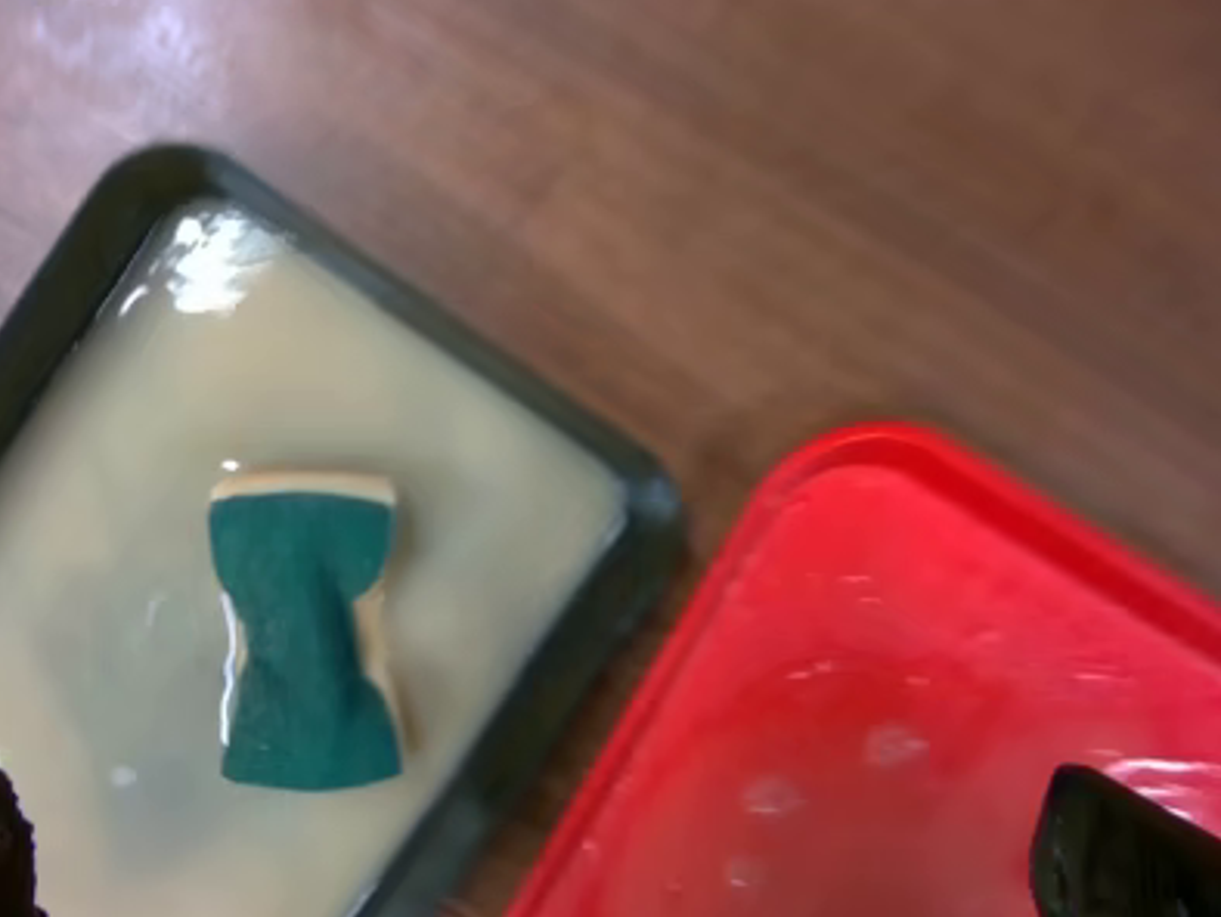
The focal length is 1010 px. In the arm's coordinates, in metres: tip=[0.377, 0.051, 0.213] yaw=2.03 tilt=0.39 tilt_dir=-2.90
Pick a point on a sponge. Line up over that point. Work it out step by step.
Sponge: pixel (302, 525)
Spot straight below the gripper: (468, 519)
Gap right in the image ~ -0.048 m
Gap up in the image ~ 0.002 m
Image right, in the arm's axes = (cos(yaw), sin(yaw)) = (cos(2.03), sin(2.03)) = (-0.443, 0.896)
Image up, in the arm's axes = (-sin(yaw), cos(yaw)) = (-0.896, -0.443)
Move = gap right * image right + gap up * image up = -0.048 * (-0.443, 0.896) + 0.002 * (-0.896, -0.443) = (0.019, -0.044) m
Goal = tip + move = (0.377, 0.051) + (0.019, -0.044) = (0.396, 0.007) m
Distance to move = sqrt(0.019**2 + (-0.044)**2) = 0.048 m
Lined up already (within 0.02 m)? 0.048 >= 0.02, so no
